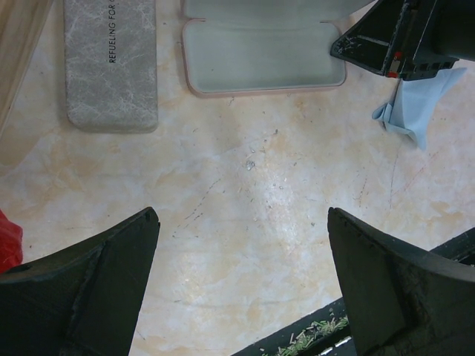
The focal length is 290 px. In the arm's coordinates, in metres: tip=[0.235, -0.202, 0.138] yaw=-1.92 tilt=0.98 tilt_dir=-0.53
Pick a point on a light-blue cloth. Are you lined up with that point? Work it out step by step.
Light-blue cloth: pixel (408, 115)
Spot straight below the gripper: (209, 210)
Error right in the picture ≈ 0.220 m
Error up in the picture ≈ 0.105 m
Picture right, in the arm's axes = (cos(yaw), sin(yaw)) = (cos(-1.92), sin(-1.92)) = (-0.342, -0.940)
Picture up, in the arm's axes = (-sin(yaw), cos(yaw)) = (0.940, -0.342)
Move = error right × picture right + error up × picture up = 0.220 × (-0.342, -0.940) + 0.105 × (0.940, -0.342) = (0.023, -0.243) m
Goal = tip + move = (0.235, -0.202) + (0.023, -0.243) = (0.258, -0.445) m
Distance to move = √(0.023² + (-0.243)²) = 0.244 m
Lined up (within 0.02 m)? 0.244 ≥ 0.02, so no
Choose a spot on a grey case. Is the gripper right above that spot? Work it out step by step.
Grey case: pixel (109, 33)
Spot straight below the gripper: (209, 210)
Error right in the picture ≈ -0.085 m
Error up in the picture ≈ 0.136 m
Picture right, in the arm's axes = (cos(yaw), sin(yaw)) = (cos(-1.92), sin(-1.92)) = (-0.342, -0.940)
Picture up, in the arm's axes = (-sin(yaw), cos(yaw)) = (0.940, -0.342)
Move = error right × picture right + error up × picture up = -0.085 × (-0.342, -0.940) + 0.136 × (0.940, -0.342) = (0.157, 0.033) m
Goal = tip + move = (0.235, -0.202) + (0.157, 0.033) = (0.392, -0.169) m
Distance to move = √(0.157² + 0.033²) = 0.160 m
Lined up (within 0.02 m)? 0.160 ≥ 0.02, so no
